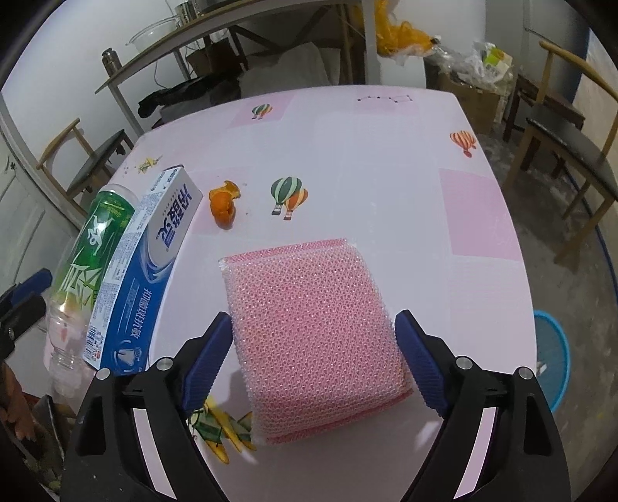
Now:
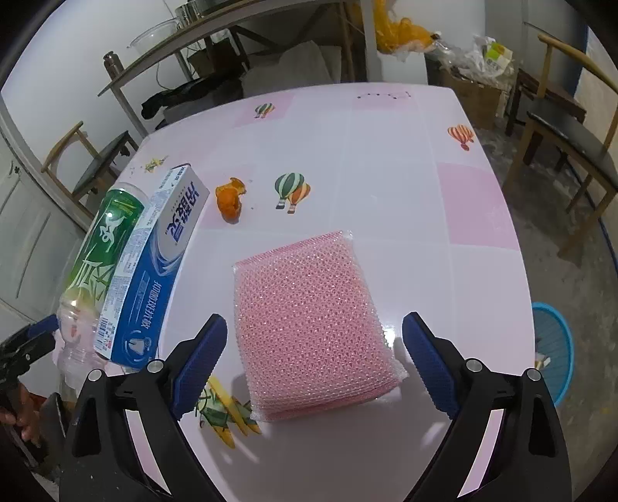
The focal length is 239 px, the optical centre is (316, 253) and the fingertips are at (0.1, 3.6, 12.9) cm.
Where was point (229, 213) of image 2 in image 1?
[223, 218]
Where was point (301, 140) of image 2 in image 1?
[299, 143]
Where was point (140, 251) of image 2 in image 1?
[130, 256]
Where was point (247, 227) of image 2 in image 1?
[241, 233]
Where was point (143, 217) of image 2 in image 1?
[133, 221]
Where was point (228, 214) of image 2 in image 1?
[221, 219]
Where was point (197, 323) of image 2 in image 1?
[199, 326]
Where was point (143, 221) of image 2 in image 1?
[134, 225]
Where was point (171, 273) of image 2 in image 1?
[161, 280]
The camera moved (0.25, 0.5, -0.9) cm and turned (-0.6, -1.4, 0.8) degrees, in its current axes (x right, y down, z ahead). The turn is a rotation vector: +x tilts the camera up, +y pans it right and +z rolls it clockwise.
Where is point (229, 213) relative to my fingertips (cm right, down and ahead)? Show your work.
Same point in image 1: (223, 218)
Lens distortion: small
With the camera's turn undone = (223, 218) rotated by (0.6, 1.4, -0.8) degrees = (229, 217)
Parallax in y = 217 - 213 = 4 px, too small to triangulate
Depth by eye ≈ 20.9 cm
Right of the camera ≈ -8.0 cm
Down from the camera ≈ -3.7 cm
From the fingertips = (right, down, depth) - fingertips = (-8.0, -3.7, 20.9) - (0.1, 3.6, 12.9) = (-8.1, -7.3, 8.0) cm
Between the fingers? no
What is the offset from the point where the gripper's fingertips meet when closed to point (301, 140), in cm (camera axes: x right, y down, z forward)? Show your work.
Same point in image 1: (299, 143)
Lens distortion: small
With the camera's turn undone = (299, 143) rotated by (0.6, 1.4, -0.8) degrees = (303, 140)
Parallax in x = 303 - 301 = 2 px, too small to triangulate
Depth by eye ≈ 26.1 cm
Right of the camera ≈ -1.7 cm
Down from the camera ≈ -13.5 cm
From the fingertips = (right, down, depth) - fingertips = (-1.7, -13.5, 26.1) - (0.1, 3.6, 12.9) = (-1.8, -17.1, 13.2) cm
Between the fingers? no
